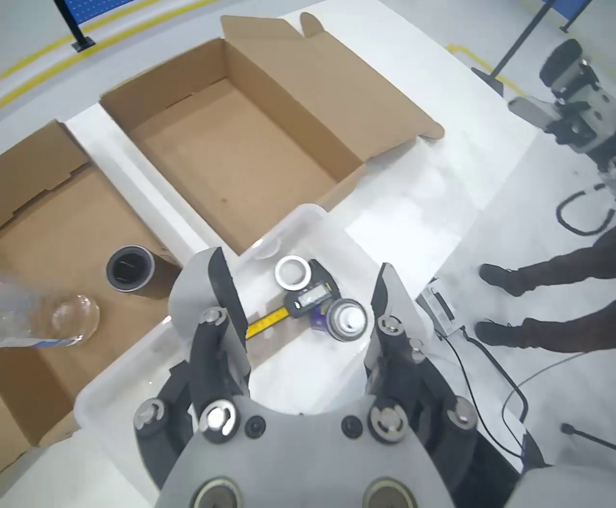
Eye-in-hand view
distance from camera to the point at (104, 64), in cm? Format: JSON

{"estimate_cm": 138.9}

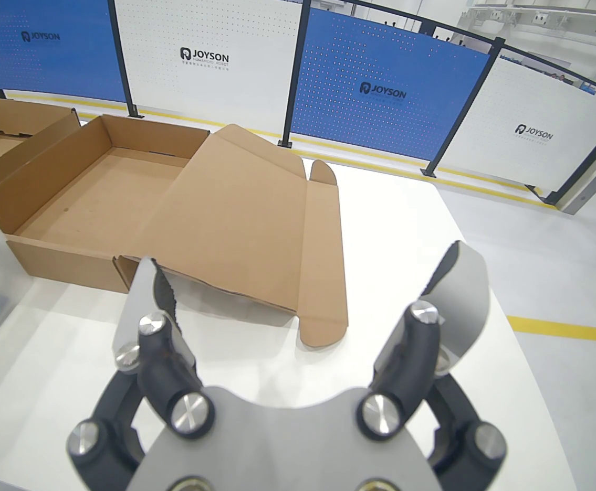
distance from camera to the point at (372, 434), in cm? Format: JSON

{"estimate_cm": 5.4}

